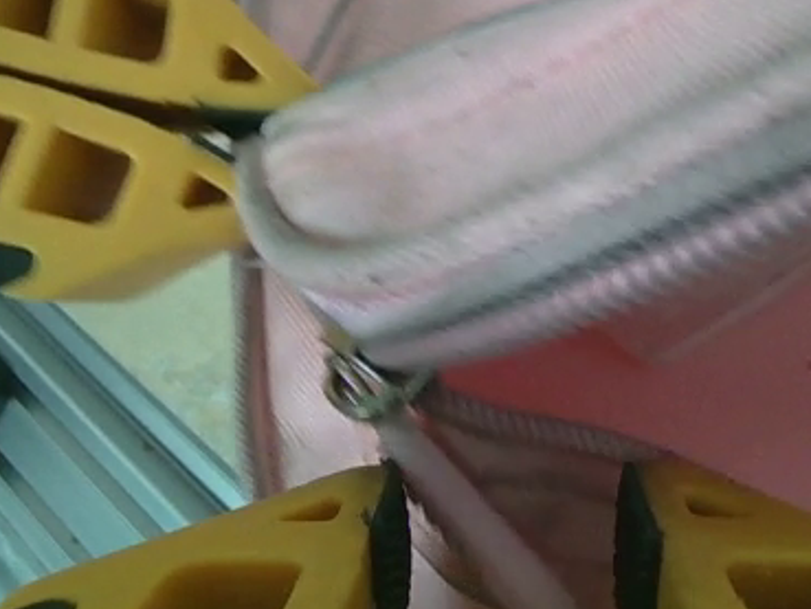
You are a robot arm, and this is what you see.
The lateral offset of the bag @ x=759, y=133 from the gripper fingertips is 22mm to the right.
